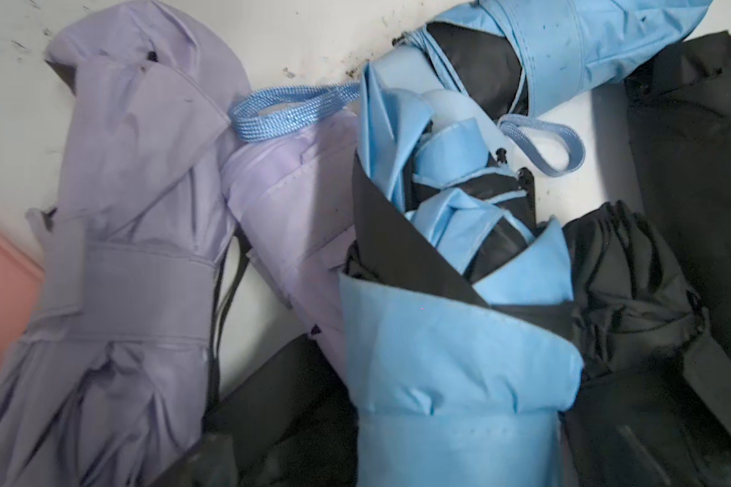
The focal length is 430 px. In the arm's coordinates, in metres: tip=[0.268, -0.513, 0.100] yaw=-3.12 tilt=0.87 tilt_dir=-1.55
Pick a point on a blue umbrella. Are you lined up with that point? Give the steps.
Blue umbrella: pixel (452, 396)
Where the gripper would land if lowered vertically: (422, 449)
Offset right in the picture ≈ 0.006 m
Offset up in the picture ≈ 0.010 m
Picture right, in the arm's axes = (cos(yaw), sin(yaw)) = (cos(-3.12), sin(-3.12)) = (-1.000, -0.022)
Picture up, in the arm's axes = (-sin(yaw), cos(yaw)) = (0.022, -1.000)
Move = offset right × picture right + offset up × picture up = 0.006 × (-1.000, -0.022) + 0.010 × (0.022, -1.000) = (-0.006, -0.010) m
Goal = tip + move = (0.268, -0.513) + (-0.006, -0.010) = (0.262, -0.523) m
Distance to move = √((-0.006)² + (-0.010)²) = 0.012 m
Lined up (within 0.02 m)? 0.012 < 0.02, so yes
